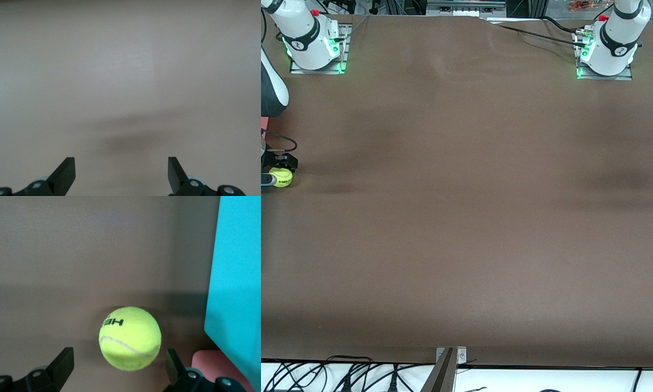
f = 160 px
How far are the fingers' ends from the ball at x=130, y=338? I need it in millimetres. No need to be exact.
About 30 mm straight-line.
